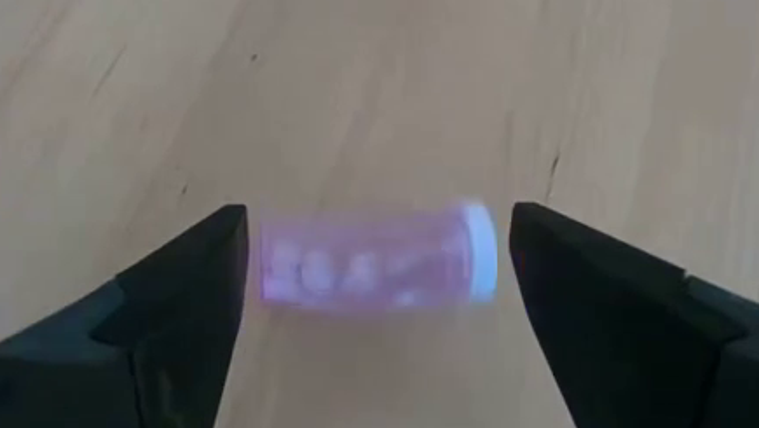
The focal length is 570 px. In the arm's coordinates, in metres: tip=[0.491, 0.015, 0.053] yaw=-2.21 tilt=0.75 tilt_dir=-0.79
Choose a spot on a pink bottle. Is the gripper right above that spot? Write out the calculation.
Pink bottle: pixel (409, 261)
Spot straight below the gripper: (336, 280)
Gap right in the picture ~ 0.022 m
Gap up in the picture ~ 0.006 m
Picture right, in the arm's axes = (cos(yaw), sin(yaw)) = (cos(-2.21), sin(-2.21)) = (-0.597, -0.803)
Picture up, in the arm's axes = (-sin(yaw), cos(yaw)) = (0.803, -0.597)
Move = gap right * picture right + gap up * picture up = 0.022 * (-0.597, -0.803) + 0.006 * (0.803, -0.597) = (-0.008, -0.021) m
Target = tip + move = (0.491, 0.015) + (-0.008, -0.021) = (0.483, -0.006) m
Distance to move = sqrt((-0.008)**2 + (-0.021)**2) = 0.022 m
Lined up (within 0.02 m)? 0.022 >= 0.02, so no
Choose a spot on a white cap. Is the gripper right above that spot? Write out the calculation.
White cap: pixel (475, 212)
Spot straight below the gripper: (336, 280)
Gap right in the picture ~ 0.042 m
Gap up in the picture ~ 0.022 m
Picture right, in the arm's axes = (cos(yaw), sin(yaw)) = (cos(-2.21), sin(-2.21)) = (-0.597, -0.803)
Picture up, in the arm's axes = (-sin(yaw), cos(yaw)) = (0.803, -0.597)
Move = gap right * picture right + gap up * picture up = 0.042 * (-0.597, -0.803) + 0.022 * (0.803, -0.597) = (-0.007, -0.047) m
Target = tip + move = (0.491, 0.015) + (-0.007, -0.047) = (0.484, -0.032) m
Distance to move = sqrt((-0.007)**2 + (-0.047)**2) = 0.048 m
Lined up (within 0.02 m)? 0.048 >= 0.02, so no
